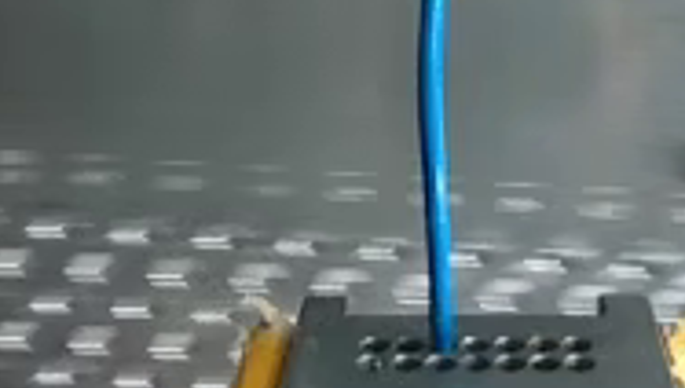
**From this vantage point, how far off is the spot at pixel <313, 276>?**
266 millimeters from the camera.

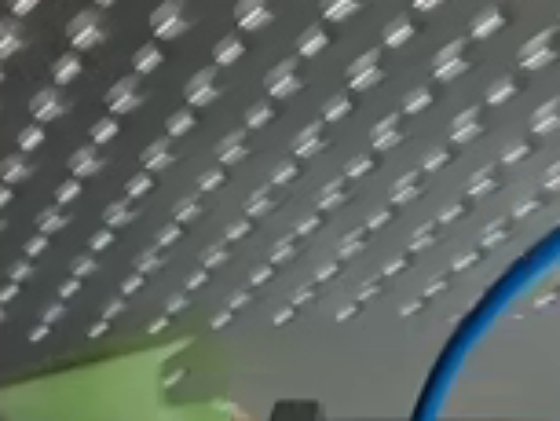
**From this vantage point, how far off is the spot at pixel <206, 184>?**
302 millimeters from the camera.

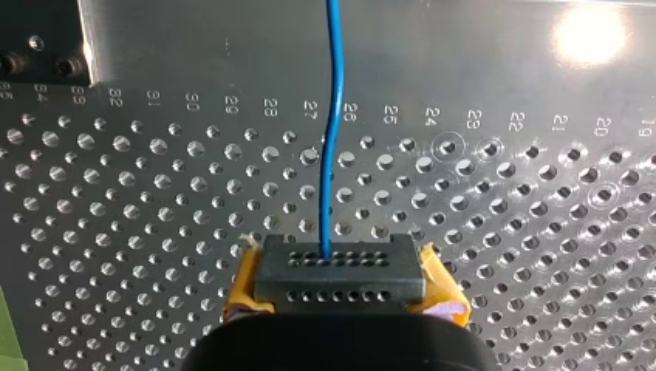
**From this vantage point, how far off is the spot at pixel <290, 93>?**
230 millimeters from the camera.

